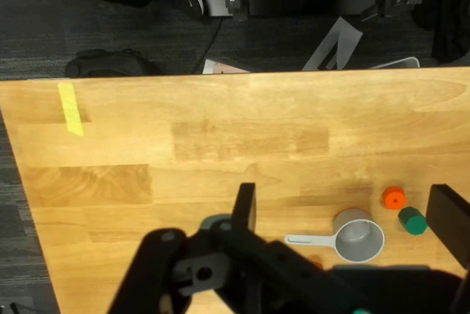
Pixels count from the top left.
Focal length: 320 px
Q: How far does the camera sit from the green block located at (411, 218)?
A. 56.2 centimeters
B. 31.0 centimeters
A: A
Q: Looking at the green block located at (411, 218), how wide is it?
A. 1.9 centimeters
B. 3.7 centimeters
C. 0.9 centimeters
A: B
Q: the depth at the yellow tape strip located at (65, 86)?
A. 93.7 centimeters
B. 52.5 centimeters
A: B
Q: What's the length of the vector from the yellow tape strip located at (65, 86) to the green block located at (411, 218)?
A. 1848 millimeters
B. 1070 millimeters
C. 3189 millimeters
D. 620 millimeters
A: D
